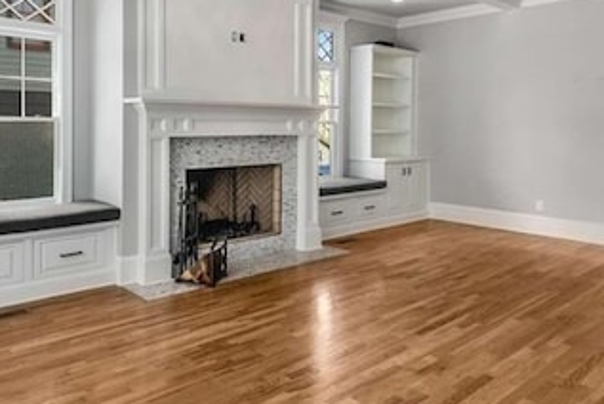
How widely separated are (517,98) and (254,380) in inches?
212

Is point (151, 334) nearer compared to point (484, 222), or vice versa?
point (151, 334)

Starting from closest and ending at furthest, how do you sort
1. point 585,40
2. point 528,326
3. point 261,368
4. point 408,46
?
point 261,368 < point 528,326 < point 585,40 < point 408,46

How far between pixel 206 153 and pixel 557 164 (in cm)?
425

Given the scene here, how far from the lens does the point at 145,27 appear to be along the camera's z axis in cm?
378

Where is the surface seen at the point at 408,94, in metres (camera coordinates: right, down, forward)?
(1.40, -1.53, 7.47)

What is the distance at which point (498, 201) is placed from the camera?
7059 millimetres

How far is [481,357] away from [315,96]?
2934 mm

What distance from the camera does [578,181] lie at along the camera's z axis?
257 inches

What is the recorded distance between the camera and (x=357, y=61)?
6.78 m

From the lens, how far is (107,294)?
3781 millimetres

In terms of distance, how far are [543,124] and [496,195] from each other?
3.28 feet

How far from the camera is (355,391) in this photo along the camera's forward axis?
2718mm

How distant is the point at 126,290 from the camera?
12.8 ft

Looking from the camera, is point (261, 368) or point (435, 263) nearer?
point (261, 368)

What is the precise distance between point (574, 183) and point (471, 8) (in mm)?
2387

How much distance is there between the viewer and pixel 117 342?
119 inches

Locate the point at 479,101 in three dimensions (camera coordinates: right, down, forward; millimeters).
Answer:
(2157, -1324, 7066)

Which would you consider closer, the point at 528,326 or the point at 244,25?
the point at 528,326

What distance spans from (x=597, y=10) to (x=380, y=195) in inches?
120

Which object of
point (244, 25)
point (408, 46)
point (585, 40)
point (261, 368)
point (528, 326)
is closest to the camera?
point (261, 368)

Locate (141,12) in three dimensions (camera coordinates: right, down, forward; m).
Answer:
(-1.26, -1.49, 3.72)

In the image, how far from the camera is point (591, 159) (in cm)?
643
